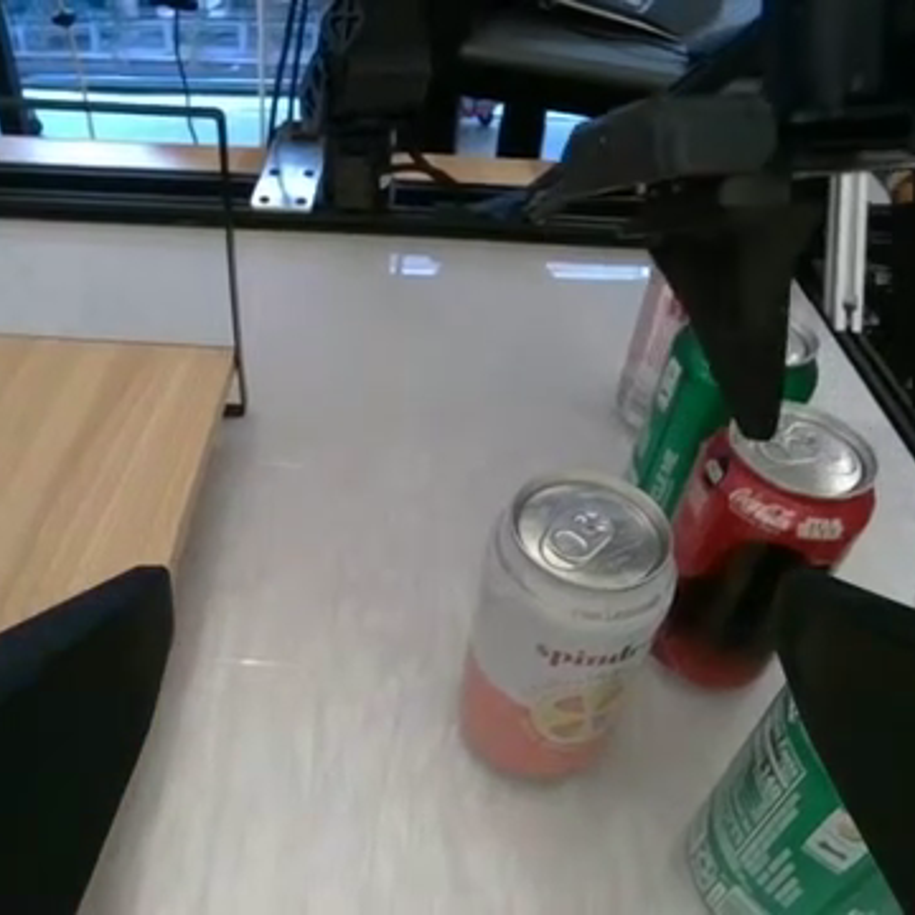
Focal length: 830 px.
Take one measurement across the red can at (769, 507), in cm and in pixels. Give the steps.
True size ≈ 12.8 cm
Edges: (661, 659), (834, 417)
Size in the image = √((834 - 661)² + (659 - 417)²) = 297 px
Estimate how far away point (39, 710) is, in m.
0.075
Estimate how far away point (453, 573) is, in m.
0.421
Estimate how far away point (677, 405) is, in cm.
38.2
